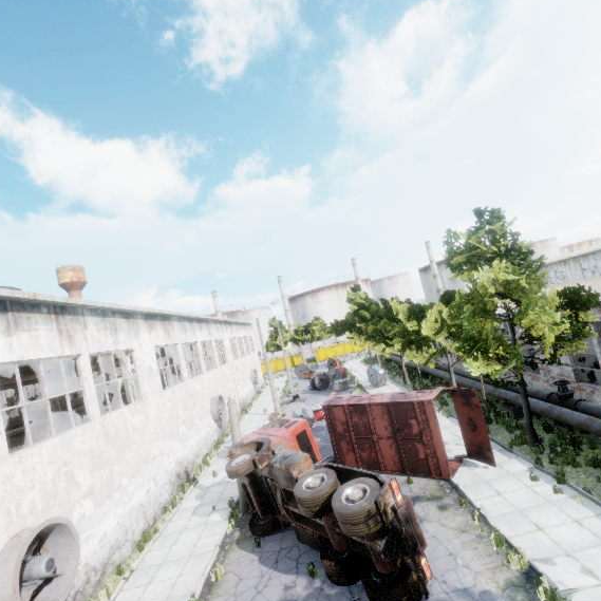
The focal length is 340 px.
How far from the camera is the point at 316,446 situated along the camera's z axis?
1413 centimetres

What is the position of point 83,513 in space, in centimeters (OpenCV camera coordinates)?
(-722, 719, 1136)

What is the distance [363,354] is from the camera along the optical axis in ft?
202

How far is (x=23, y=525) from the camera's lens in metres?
9.25

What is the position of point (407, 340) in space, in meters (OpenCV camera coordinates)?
(6.33, 2.44, 19.66)

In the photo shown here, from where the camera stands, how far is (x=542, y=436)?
1415 centimetres

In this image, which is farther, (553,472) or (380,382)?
(380,382)

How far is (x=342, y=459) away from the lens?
51.9 ft

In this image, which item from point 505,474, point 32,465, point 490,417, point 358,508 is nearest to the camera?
point 358,508

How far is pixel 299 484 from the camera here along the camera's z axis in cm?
952

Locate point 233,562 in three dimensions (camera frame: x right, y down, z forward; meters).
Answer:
(-2.18, 8.69, 10.99)

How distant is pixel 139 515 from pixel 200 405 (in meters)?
10.00

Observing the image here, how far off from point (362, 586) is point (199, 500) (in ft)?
34.5

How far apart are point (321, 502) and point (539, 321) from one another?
404 inches

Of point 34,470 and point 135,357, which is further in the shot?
point 135,357

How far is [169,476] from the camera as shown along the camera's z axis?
57.1ft

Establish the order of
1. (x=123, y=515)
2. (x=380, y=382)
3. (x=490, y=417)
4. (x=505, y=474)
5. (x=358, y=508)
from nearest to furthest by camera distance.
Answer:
(x=358, y=508) → (x=505, y=474) → (x=123, y=515) → (x=490, y=417) → (x=380, y=382)

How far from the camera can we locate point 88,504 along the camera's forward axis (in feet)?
38.2

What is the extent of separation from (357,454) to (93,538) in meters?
10.4

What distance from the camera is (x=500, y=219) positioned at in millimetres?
12908

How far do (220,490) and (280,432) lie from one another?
6422 mm

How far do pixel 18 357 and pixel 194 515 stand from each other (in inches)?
388

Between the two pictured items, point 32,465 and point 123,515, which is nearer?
point 32,465
